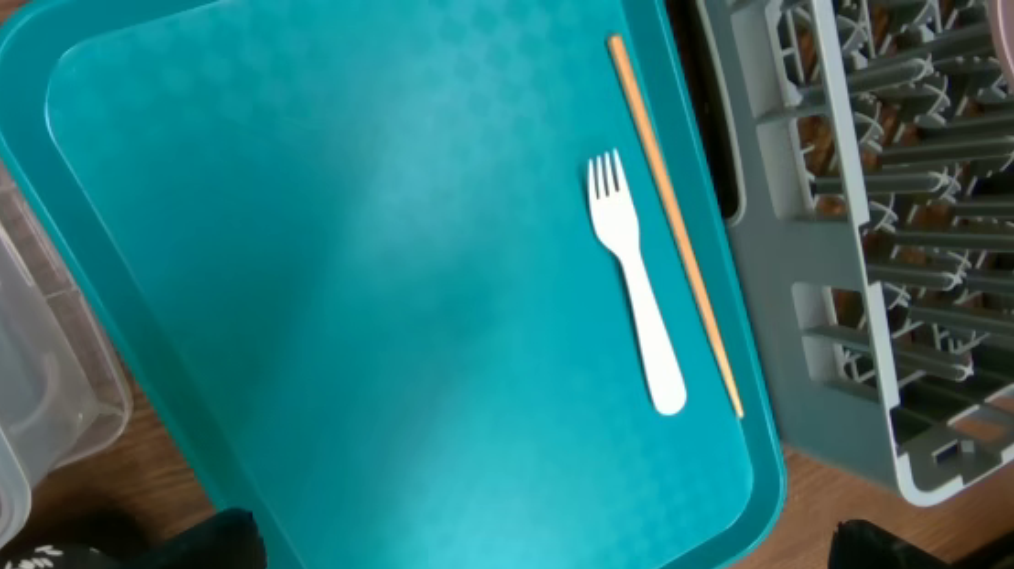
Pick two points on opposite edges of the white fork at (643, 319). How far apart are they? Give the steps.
True span ≈ 15.7 cm
Edges: (596, 158), (671, 414)
Span in the image = √((671 − 596)² + (414 − 158)²) = 267 px
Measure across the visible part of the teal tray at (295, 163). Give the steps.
True span ≈ 30.3 cm
Edges: (134, 372), (717, 215)
Span in the image = √((717 − 134)² + (372 − 215)²) = 604 px
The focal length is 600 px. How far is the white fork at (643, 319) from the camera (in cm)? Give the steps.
Distance = focal length × true span / span in the image = 600 × 15.7 / 267 = 35.3 cm
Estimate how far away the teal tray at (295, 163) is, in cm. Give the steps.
Distance = focal length × true span / span in the image = 600 × 30.3 / 604 = 30.1 cm
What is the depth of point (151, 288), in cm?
27.2
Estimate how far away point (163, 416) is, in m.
0.273
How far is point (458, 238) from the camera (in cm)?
30.9
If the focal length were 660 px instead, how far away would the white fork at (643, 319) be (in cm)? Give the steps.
Distance = focal length × true span / span in the image = 660 × 15.7 / 267 = 38.8 cm
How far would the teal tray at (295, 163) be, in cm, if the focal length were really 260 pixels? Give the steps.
Distance = focal length × true span / span in the image = 260 × 30.3 / 604 = 13.0 cm
